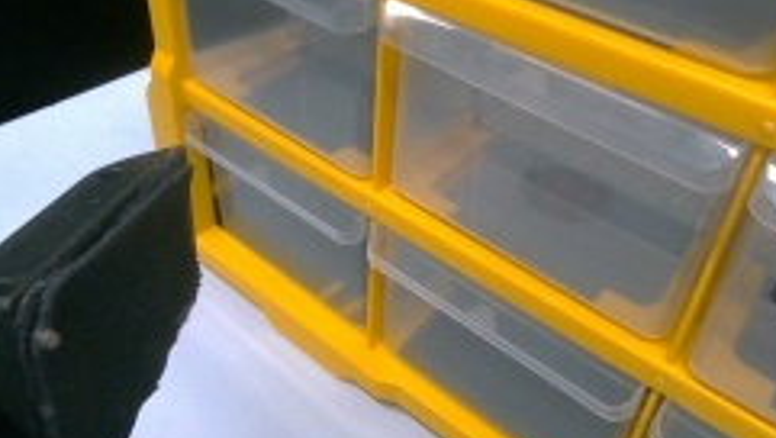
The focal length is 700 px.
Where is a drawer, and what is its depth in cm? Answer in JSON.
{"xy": [571, 172], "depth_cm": 21.2}
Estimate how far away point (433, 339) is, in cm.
29.9
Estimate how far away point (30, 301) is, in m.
0.063
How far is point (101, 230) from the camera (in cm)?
7.5
